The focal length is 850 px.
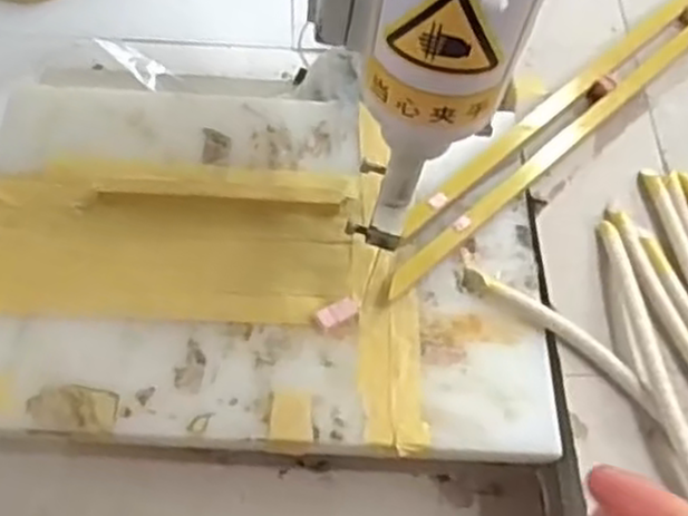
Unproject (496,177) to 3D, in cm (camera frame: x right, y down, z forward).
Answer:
(8.5, -4.6, 48.0)

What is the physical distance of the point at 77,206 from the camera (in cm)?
44.4

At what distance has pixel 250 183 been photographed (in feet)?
1.527

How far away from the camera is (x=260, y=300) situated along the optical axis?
438mm

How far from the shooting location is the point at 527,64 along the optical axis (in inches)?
20.57

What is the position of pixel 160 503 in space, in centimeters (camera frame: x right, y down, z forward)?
(-9.4, 12.3, 44.6)

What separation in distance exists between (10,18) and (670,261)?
44.6 centimetres

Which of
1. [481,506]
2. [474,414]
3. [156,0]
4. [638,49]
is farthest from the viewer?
[156,0]

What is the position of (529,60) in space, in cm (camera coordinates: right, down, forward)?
(11.4, -12.2, 52.4)

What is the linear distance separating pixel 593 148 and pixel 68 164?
29.8cm

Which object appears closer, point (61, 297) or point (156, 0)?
point (61, 297)

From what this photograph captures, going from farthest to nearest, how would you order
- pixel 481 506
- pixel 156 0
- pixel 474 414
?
pixel 156 0, pixel 481 506, pixel 474 414

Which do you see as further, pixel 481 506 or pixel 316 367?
pixel 481 506

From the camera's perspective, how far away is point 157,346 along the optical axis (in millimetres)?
421

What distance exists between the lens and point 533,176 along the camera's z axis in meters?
0.485

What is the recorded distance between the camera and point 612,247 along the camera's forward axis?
46.7 cm

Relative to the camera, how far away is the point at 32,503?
0.438m

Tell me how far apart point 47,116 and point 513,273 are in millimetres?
269

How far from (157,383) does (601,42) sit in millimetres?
341

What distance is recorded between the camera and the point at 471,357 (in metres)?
0.437

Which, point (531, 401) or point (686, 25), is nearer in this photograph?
point (531, 401)

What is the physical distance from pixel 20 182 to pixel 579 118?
321mm

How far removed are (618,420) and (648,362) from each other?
32 millimetres
